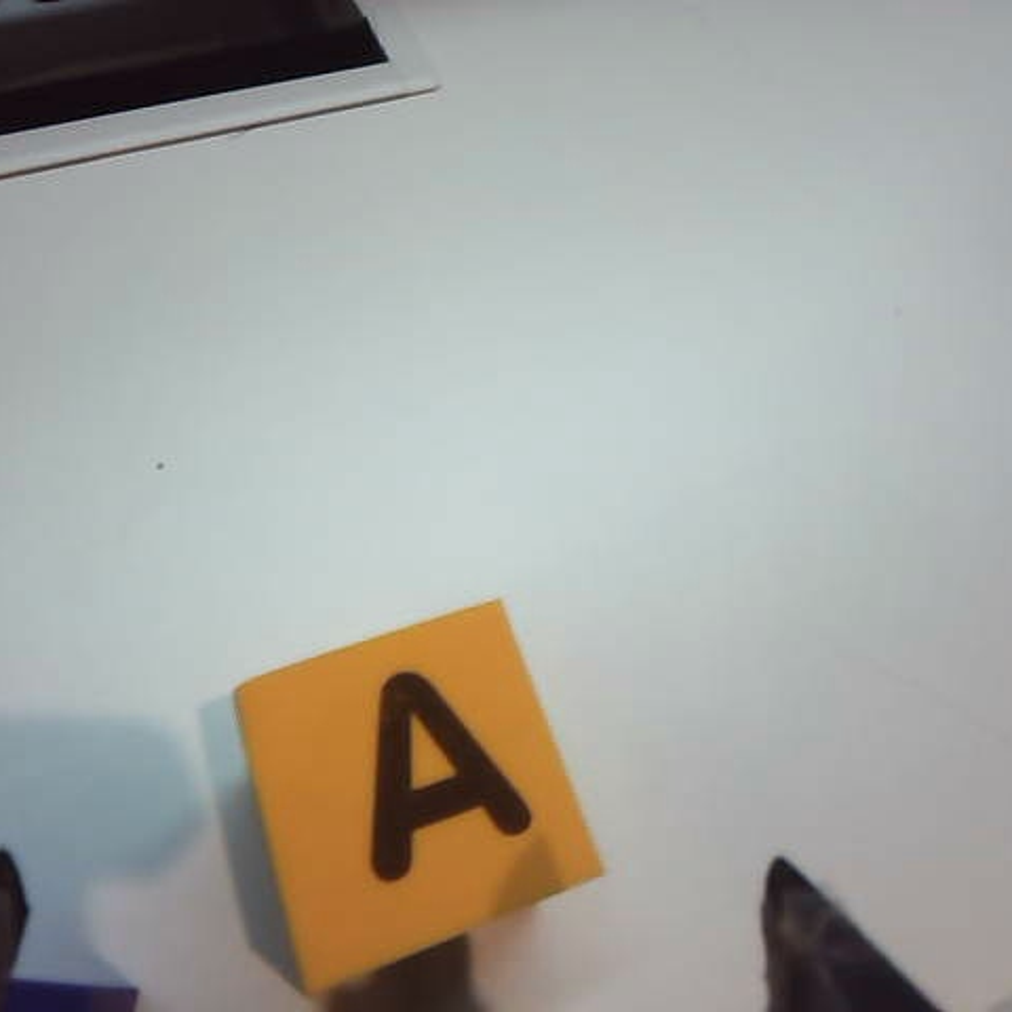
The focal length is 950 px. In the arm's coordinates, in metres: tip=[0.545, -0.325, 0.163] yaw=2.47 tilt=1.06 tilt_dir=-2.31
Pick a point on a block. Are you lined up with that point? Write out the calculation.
Block: at (416, 791)
Where the gripper would land if it went straight down: (368, 961)
Error right in the picture ≈ 0.006 m
Error up in the picture ≈ 0.025 m
Picture right, in the arm's axes = (cos(yaw), sin(yaw)) = (cos(2.47), sin(2.47)) = (-0.783, 0.622)
Picture up, in the arm's axes = (-sin(yaw), cos(yaw)) = (-0.622, -0.783)
Move = error right × picture right + error up × picture up = 0.006 × (-0.783, 0.622) + 0.025 × (-0.622, -0.783) = (-0.020, -0.016) m
New position = tip + move = (0.545, -0.325) + (-0.020, -0.016) = (0.525, -0.341) m
Distance to move = √((-0.020)² + (-0.016)²) = 0.026 m
Lined up (within 0.02 m)? 0.026 ≥ 0.02, so no
